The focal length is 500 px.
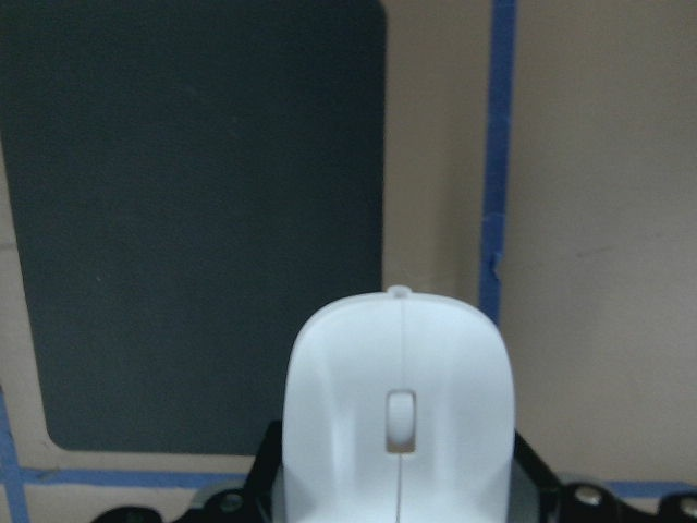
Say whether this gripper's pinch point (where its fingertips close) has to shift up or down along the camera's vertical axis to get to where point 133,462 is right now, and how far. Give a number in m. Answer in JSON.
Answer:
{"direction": "down", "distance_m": 0.043}

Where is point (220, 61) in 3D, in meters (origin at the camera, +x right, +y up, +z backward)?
(-0.055, 0.081, -0.206)

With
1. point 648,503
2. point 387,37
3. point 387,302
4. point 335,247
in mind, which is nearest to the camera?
point 387,302

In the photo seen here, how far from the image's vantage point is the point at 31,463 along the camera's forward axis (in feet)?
0.84

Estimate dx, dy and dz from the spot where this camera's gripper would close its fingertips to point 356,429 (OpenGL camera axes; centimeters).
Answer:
(-1.0, 1.8, 3.6)

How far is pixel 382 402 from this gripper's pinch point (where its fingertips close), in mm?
44

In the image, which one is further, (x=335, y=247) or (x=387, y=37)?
(x=335, y=247)

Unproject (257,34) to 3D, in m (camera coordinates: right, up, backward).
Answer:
(-0.039, 0.091, -0.204)

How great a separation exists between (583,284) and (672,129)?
0.07 meters

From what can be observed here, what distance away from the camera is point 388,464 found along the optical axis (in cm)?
12.5

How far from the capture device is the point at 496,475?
127 mm

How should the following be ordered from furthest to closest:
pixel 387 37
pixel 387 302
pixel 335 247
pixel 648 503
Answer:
pixel 648 503, pixel 335 247, pixel 387 37, pixel 387 302

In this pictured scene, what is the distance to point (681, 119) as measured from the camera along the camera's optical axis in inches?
8.24

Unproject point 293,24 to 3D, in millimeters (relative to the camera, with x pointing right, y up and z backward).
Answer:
(-25, 94, -203)

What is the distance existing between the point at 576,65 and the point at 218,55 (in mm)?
146

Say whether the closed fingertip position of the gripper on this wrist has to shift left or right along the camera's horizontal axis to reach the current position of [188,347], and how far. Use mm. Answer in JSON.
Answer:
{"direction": "left", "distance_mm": 89}

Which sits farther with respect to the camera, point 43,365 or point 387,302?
point 43,365

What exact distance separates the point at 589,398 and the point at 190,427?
0.638ft

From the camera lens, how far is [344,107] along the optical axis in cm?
21.0

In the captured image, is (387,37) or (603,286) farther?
(603,286)

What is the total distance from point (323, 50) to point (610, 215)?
14.1 centimetres

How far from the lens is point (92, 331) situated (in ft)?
0.77

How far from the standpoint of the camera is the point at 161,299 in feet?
0.76

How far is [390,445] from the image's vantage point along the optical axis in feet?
0.41

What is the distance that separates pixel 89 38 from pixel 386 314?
6.92 inches

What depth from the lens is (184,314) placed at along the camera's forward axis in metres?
0.23

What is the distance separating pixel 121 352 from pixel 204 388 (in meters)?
0.04
